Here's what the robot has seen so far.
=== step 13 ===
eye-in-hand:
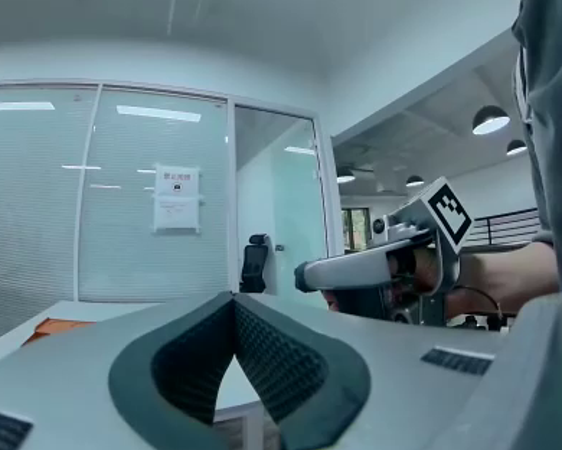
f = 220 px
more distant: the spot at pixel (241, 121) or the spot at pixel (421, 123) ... spot at pixel (421, 123)
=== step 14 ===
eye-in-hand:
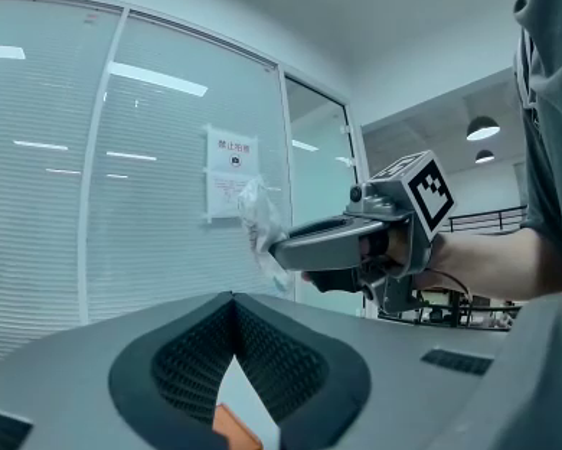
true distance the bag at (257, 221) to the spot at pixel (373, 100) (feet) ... 7.9
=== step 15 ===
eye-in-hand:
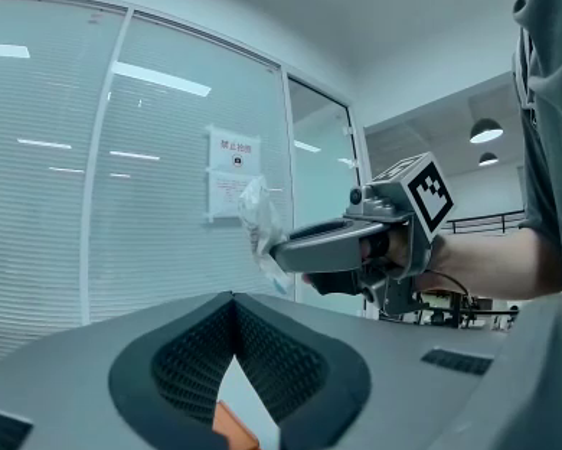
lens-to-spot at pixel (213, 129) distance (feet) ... 3.4
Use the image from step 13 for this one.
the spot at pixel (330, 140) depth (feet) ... 7.3
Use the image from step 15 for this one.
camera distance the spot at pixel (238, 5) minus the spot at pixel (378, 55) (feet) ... -2.5
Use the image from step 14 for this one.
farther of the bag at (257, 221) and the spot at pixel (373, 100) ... spot at pixel (373, 100)
